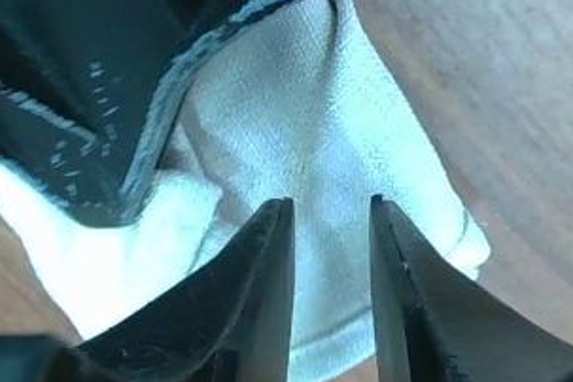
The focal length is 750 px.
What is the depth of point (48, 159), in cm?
13.9
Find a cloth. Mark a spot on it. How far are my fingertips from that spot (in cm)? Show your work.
Where the fingertips would meet: pixel (329, 215), depth ≈ 14.9 cm
Cloth: pixel (322, 135), depth ≈ 16.7 cm
Ahead = object depth - fingertip depth = 16.7 - 14.9 = 1.8 cm
Right of the fingertips ≈ -0.2 cm
Down from the fingertips ≈ -1.6 cm
Straight-line distance = sqrt(ahead^2 + right^2 + down^2) = sqrt(1.8^2 + (-0.2)^2 + (-1.6)^2) = 2.4 cm
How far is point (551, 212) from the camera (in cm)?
18.7
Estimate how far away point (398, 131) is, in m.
0.168
